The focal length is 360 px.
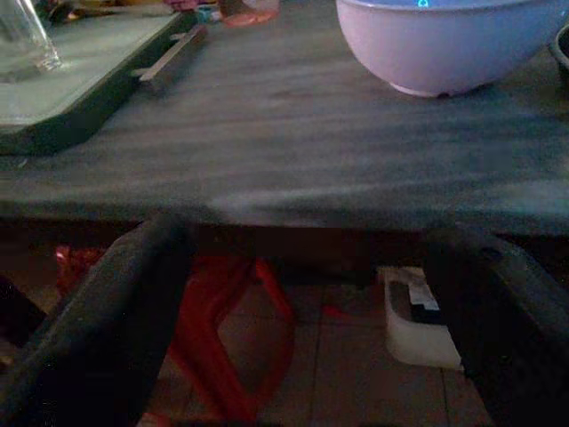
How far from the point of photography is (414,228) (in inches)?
6.07

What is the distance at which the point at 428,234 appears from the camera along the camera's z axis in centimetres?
9.9

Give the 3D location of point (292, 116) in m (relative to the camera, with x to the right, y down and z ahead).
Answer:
(0.003, -0.060, 0.227)

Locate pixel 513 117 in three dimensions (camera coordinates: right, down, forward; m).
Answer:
(0.125, -0.052, 0.198)

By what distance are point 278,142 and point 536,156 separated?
13.0 cm

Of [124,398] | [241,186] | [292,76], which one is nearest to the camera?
[124,398]

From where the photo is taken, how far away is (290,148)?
0.658 ft

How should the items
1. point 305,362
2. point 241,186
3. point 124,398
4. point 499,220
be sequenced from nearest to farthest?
point 124,398, point 499,220, point 241,186, point 305,362

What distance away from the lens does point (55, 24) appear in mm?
419

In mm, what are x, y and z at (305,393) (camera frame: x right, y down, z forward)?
(41, 399, 795)

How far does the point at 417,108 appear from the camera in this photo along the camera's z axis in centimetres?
21.7

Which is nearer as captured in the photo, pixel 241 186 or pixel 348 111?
pixel 241 186

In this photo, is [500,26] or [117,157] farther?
[117,157]

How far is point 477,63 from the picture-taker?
178mm

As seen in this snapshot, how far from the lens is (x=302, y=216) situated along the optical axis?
0.536ft

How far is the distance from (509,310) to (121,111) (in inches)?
10.55

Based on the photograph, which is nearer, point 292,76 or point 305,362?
point 292,76

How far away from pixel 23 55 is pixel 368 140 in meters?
0.273

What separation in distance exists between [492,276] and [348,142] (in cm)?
13.8

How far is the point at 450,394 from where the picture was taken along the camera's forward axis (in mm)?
758

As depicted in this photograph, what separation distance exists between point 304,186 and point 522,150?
109 mm

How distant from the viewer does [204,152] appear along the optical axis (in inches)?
8.19

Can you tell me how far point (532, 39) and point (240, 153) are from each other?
153 mm
